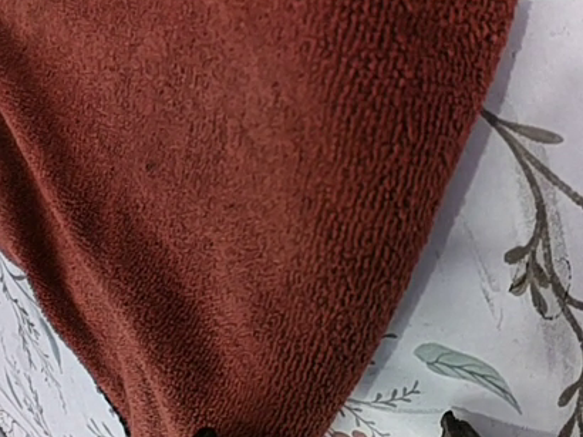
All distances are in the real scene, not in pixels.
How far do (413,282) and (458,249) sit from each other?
0.47 inches

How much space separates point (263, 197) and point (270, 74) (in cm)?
2.3

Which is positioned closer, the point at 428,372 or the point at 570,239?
the point at 570,239

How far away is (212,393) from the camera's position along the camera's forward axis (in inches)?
4.23

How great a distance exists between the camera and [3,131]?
0.160m

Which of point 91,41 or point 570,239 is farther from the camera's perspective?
point 91,41

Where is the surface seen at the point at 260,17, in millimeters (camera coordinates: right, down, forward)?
(-6, -36, 82)

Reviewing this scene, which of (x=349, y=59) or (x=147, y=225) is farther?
(x=147, y=225)

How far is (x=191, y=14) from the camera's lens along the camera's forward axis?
0.095 meters

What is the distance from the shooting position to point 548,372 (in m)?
0.079

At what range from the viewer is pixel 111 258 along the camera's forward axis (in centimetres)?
12.2

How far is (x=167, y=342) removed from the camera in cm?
11.3

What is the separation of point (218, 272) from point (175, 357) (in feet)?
0.085

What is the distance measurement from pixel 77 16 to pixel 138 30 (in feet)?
0.100

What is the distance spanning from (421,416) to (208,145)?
7.4 centimetres

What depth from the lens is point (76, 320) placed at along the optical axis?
0.148m

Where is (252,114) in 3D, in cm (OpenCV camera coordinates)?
(-0.8, -2.0, 9.1)

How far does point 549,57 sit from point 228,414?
99 millimetres

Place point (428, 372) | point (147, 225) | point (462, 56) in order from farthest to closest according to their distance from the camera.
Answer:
1. point (147, 225)
2. point (428, 372)
3. point (462, 56)

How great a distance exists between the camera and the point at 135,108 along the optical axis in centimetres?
11.4

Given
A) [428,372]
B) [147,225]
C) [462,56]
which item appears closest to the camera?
[462,56]

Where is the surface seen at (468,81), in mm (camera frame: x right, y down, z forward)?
(29, -22, 73)

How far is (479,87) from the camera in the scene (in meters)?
0.074
